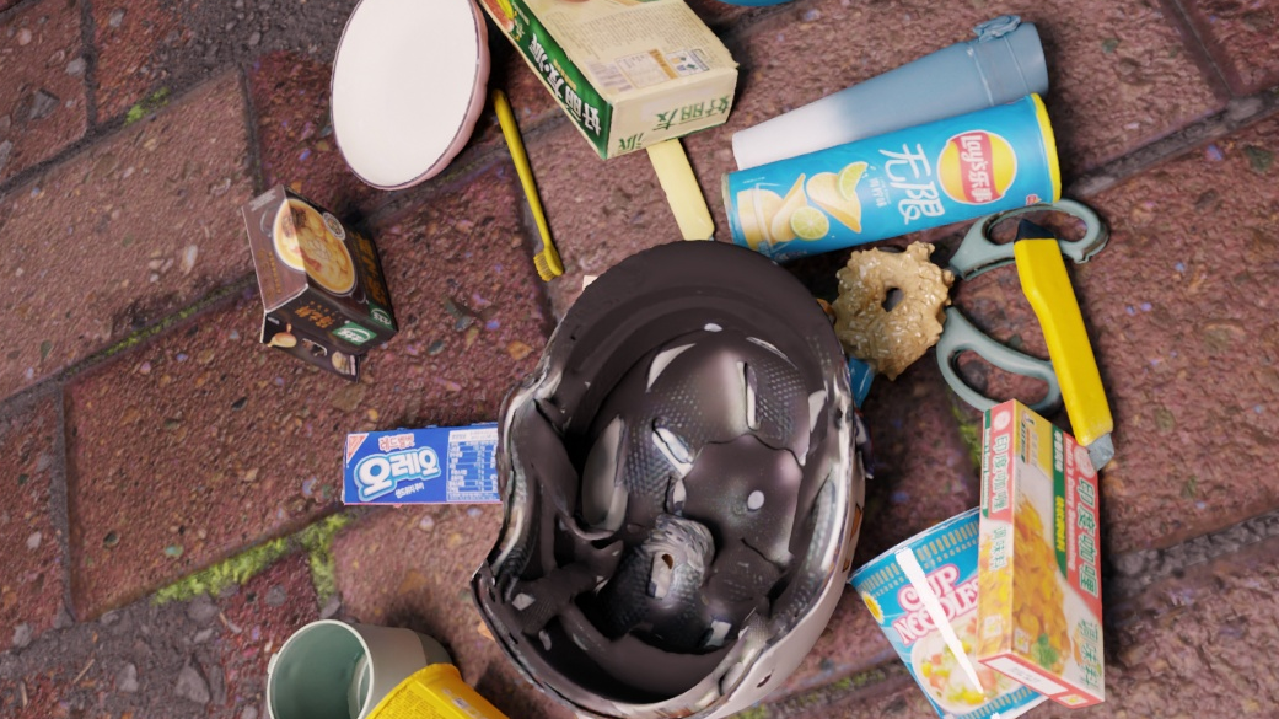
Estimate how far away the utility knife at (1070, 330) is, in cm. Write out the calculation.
Opposite edges: (1022, 220), (1102, 469)
True span across the line of sight ~ 16.2 cm
Span in the image = sqrt((1102 - 1022)**2 + (469 - 220)**2) = 262 px
Focal length ~ 1130 px
Depth = focal length * true span / span in the image = 1130 * 16.2 / 262 = 69.9 cm
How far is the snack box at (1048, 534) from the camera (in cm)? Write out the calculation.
Opposite edges: (1032, 411), (1040, 694)
True span across the line of sight ~ 15.9 cm
Span in the image = sqrt((1040 - 1032)**2 + (694 - 411)**2) = 283 px
Depth = focal length * true span / span in the image = 1130 * 15.9 / 283 = 63.5 cm
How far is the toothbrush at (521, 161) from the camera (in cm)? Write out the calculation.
Opposite edges: (492, 91), (553, 278)
True span across the line of sight ~ 16.0 cm
Span in the image = sqrt((553 - 492)**2 + (278 - 91)**2) = 197 px
Depth = focal length * true span / span in the image = 1130 * 16.0 / 197 = 91.8 cm
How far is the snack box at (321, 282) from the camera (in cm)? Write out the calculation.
Opposite edges: (276, 187), (355, 378)
True span across the line of sight ~ 16.5 cm
Span in the image = sqrt((355 - 276)**2 + (378 - 187)**2) = 207 px
Depth = focal length * true span / span in the image = 1130 * 16.5 / 207 = 90.1 cm
